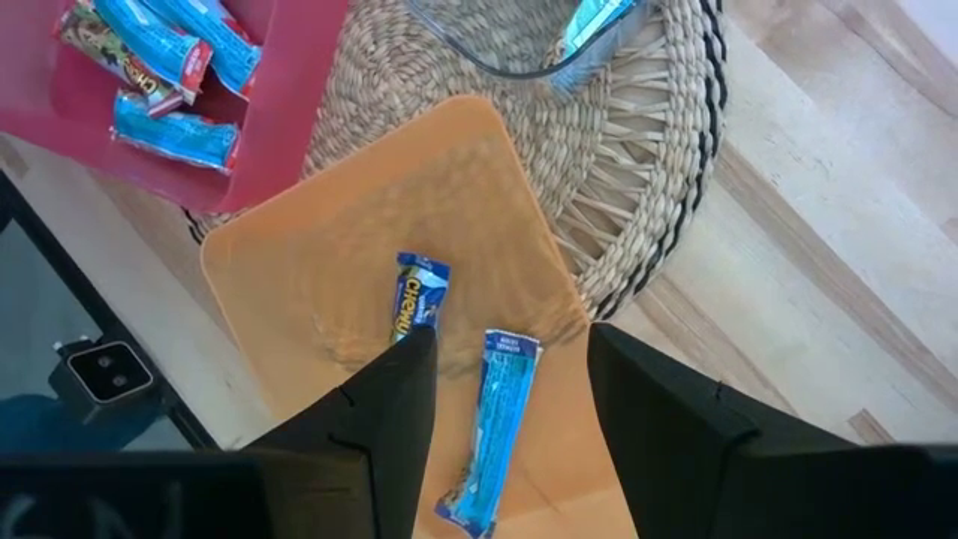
Prompt: how far is the pink tray @ 57,90 off the gripper line vertically in the hand cam
Report lengths in millimetres. Number only. Use signs: + is down.
Response: -52

Prompt: Side of the pink tray @ 57,90 with respect to the end effector: left or right?
Response: left

Prompt: Compute the distance along the gripper's forward axis from the finger tips to the pink tray @ 57,90. Report lengths in millimetres. Number only.
Response: 295

